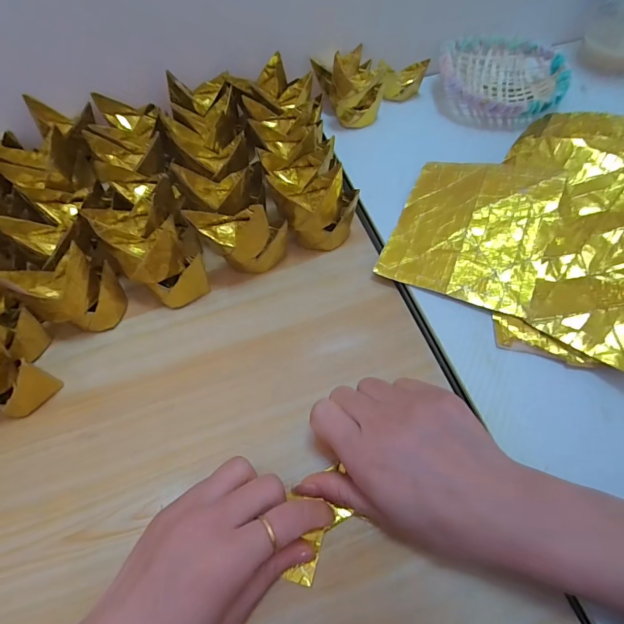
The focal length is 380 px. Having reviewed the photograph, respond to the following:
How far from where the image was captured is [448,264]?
289mm

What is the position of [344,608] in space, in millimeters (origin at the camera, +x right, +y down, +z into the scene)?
(17, 158, 202)

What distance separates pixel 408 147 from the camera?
0.378 meters

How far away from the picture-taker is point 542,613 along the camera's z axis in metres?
0.199

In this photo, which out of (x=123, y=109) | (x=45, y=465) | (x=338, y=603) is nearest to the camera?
(x=338, y=603)

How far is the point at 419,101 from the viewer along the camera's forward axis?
0.409 metres

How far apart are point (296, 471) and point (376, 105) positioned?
0.345 metres

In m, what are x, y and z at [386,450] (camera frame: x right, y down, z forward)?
(0.040, 0.074, 0.202)

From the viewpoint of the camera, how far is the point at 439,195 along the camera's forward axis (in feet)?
1.063

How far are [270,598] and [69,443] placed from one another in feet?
0.537

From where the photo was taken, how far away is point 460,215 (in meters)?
0.306

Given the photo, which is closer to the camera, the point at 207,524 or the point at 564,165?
the point at 207,524

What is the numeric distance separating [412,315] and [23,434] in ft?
0.943

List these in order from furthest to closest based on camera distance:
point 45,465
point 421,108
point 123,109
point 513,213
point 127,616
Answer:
1. point 421,108
2. point 123,109
3. point 513,213
4. point 45,465
5. point 127,616

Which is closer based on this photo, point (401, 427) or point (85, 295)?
point (401, 427)

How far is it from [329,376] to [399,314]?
7.3 centimetres

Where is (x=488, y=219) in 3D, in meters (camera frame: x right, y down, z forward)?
(0.138, -0.072, 0.296)

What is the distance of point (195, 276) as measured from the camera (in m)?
0.283

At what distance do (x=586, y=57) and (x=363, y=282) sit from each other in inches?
15.31

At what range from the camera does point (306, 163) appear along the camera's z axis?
31.8 cm

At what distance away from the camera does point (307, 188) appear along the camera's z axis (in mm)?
300

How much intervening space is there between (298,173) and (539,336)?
0.223 metres

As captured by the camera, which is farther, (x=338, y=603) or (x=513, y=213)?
(x=513, y=213)
